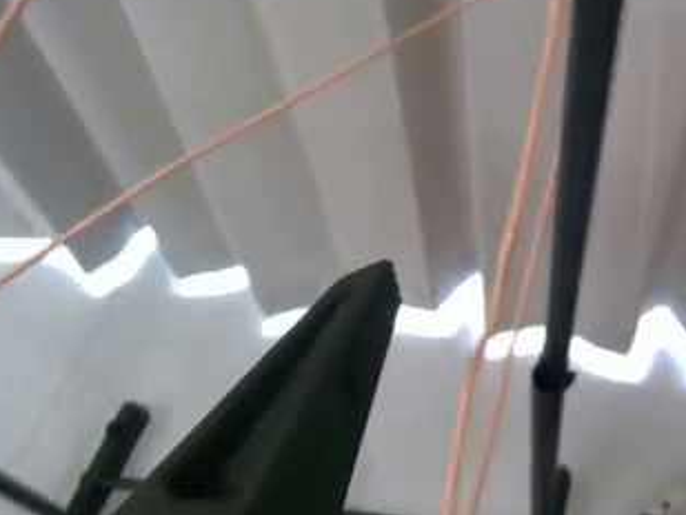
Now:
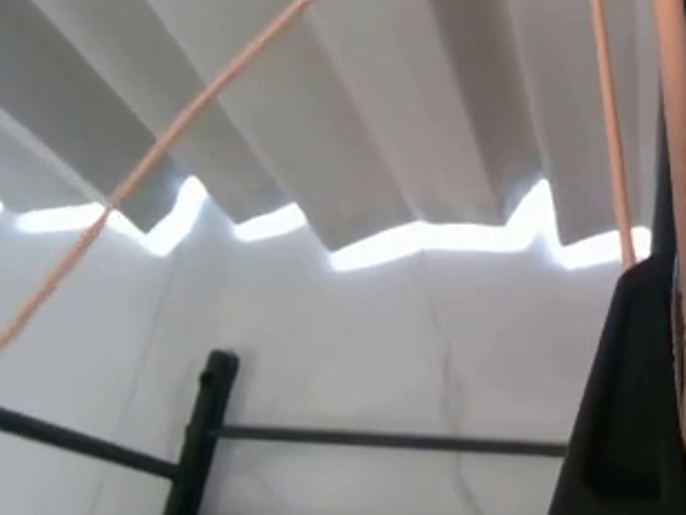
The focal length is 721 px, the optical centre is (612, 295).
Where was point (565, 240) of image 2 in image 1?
[488, 331]
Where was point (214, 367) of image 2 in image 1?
[124, 419]
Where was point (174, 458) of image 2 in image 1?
[63, 504]
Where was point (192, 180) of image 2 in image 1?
[146, 231]
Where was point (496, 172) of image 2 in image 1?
[433, 261]
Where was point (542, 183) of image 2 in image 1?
[476, 276]
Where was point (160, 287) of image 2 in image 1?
[88, 330]
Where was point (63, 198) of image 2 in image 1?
[11, 230]
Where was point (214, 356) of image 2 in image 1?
[126, 407]
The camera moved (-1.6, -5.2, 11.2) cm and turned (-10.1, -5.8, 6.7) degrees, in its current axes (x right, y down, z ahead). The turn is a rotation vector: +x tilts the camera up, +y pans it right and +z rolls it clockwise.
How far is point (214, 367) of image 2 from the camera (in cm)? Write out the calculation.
Match in image 1: (124, 419)
Lens distortion: too large to triangulate
Depth by eye ≈ 114.8 cm
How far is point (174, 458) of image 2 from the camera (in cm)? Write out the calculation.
Match in image 1: (63, 504)
Lens distortion: too large to triangulate
Depth by eye ≈ 112.2 cm
